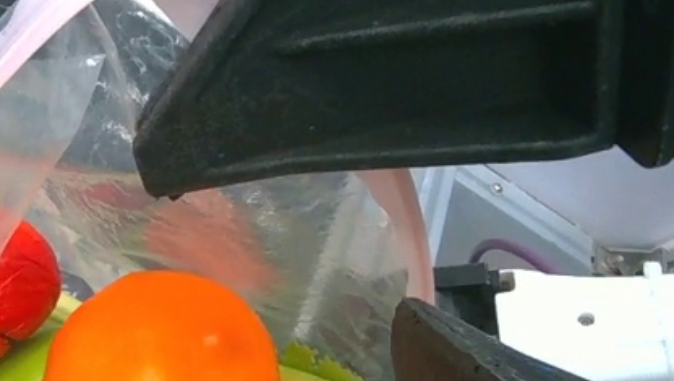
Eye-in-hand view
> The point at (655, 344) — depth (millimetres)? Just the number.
320
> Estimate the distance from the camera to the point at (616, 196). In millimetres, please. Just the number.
662
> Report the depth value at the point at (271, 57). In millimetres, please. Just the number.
121
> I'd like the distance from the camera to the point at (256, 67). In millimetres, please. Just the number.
122
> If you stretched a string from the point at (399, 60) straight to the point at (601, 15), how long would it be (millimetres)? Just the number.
30
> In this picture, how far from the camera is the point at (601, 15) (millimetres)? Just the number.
112
